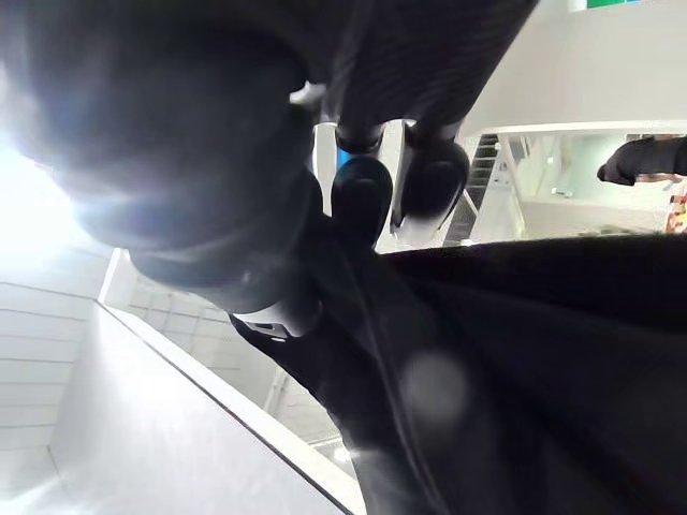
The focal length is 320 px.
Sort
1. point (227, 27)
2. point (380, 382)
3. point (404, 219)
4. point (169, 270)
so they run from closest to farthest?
point (227, 27) < point (169, 270) < point (380, 382) < point (404, 219)

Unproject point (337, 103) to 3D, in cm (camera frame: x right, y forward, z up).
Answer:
(0.0, 6.5, 3.4)

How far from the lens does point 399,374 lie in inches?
3.05

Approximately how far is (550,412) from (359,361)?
43 millimetres

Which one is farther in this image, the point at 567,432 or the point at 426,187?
the point at 426,187

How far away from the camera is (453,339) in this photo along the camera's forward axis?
0.08 m

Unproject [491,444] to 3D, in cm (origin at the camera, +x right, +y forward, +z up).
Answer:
(3.4, 7.0, -3.8)

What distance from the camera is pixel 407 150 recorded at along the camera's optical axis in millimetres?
90

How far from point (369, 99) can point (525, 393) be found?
7.2 cm

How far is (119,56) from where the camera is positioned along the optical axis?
37mm

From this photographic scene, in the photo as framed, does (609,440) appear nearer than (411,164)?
Yes

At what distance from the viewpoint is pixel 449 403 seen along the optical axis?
7.3cm

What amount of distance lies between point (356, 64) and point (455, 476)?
87 mm

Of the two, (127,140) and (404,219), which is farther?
(404,219)

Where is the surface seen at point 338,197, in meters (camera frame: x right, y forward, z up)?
(0.001, 0.098, 0.022)

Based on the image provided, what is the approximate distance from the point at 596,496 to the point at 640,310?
3.8cm

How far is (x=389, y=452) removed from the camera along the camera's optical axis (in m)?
0.08

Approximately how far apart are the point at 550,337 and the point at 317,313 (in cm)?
5.5

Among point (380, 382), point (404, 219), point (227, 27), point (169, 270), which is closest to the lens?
point (227, 27)

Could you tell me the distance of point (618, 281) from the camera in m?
0.07

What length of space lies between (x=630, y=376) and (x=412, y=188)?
66mm

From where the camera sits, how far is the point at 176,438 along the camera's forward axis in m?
0.85

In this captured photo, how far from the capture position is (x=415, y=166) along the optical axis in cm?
9.0
